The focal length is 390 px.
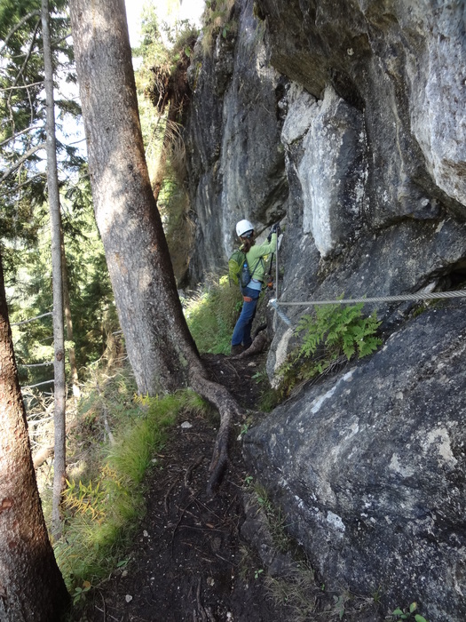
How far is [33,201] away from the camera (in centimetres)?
893

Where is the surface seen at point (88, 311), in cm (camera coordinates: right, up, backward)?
(-583, -2, -1555)

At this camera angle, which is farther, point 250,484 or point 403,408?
point 250,484

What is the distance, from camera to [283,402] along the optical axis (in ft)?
12.8

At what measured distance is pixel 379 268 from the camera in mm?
3584

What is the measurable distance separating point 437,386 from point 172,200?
1227cm

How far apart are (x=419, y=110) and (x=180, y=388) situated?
13.8 ft

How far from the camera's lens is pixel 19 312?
14.5m

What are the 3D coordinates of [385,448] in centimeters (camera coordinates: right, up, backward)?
(98, -88, -248)

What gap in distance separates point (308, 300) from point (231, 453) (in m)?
1.94

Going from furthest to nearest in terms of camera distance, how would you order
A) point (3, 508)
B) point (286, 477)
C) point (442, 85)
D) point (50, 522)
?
1. point (50, 522)
2. point (286, 477)
3. point (3, 508)
4. point (442, 85)

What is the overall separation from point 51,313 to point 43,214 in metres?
5.26

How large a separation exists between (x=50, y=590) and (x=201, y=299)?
8.64m

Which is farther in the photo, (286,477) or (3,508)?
(286,477)

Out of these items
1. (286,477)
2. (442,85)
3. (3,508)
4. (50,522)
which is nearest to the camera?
(442,85)

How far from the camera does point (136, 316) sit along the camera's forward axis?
17.7ft

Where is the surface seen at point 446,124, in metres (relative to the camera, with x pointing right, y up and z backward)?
(1.22, 1.06, -2.20)

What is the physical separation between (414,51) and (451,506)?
9.05 feet

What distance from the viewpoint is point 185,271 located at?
1436 centimetres

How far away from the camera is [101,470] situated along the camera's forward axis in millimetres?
4887

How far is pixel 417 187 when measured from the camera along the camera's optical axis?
3059mm

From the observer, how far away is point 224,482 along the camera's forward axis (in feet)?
12.3

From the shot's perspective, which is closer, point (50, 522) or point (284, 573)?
point (284, 573)
